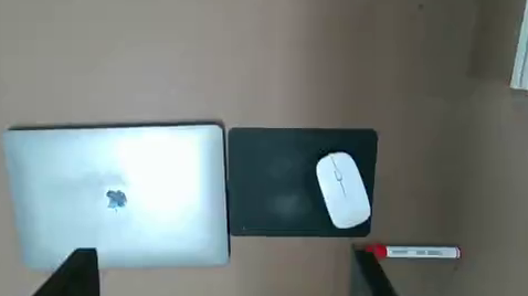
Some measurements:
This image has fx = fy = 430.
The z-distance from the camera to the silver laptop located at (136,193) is 61 centimetres.
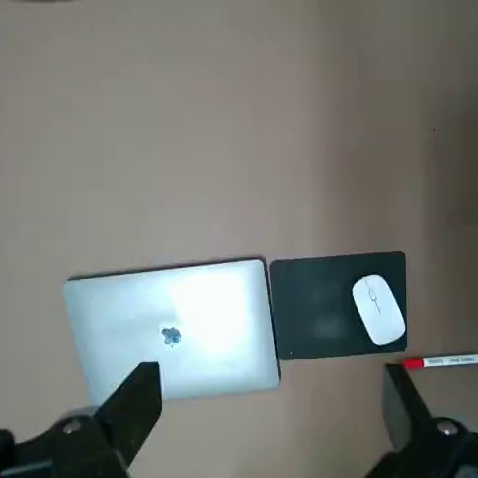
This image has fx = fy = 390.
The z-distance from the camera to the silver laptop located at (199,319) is 59 centimetres.
